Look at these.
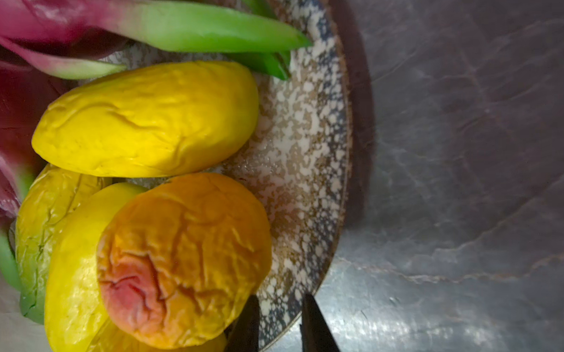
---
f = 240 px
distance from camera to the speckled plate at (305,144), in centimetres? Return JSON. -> {"result_cm": 10.8}
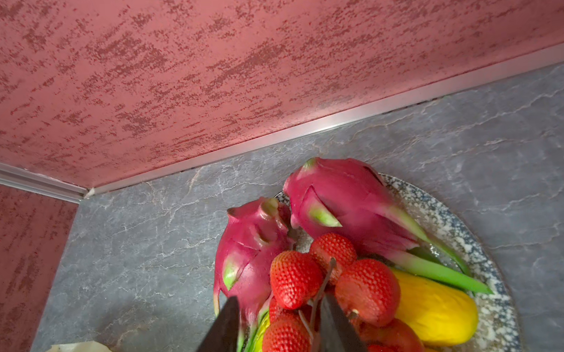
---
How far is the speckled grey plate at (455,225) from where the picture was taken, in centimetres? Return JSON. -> {"result_cm": 22.1}
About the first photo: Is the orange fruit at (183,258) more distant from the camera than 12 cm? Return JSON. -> {"result": false}
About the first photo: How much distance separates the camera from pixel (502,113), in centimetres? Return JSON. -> {"result_cm": 9.0}
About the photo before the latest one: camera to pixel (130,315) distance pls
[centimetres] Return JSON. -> {"result_cm": 7.9}
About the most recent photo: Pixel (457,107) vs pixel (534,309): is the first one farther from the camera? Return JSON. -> {"result": true}
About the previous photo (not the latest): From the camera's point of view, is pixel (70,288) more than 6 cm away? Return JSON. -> {"result": true}
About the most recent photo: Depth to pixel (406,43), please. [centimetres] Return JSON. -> {"result_cm": 26.1}
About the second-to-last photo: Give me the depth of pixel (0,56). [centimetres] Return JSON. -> {"result_cm": 12.8}
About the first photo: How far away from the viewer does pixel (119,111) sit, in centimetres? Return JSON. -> {"result_cm": 9.5}
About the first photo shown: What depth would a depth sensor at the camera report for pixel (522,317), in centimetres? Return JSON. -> {"result_cm": 9.6}
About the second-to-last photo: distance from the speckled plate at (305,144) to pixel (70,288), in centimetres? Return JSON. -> {"result_cm": 13.4}
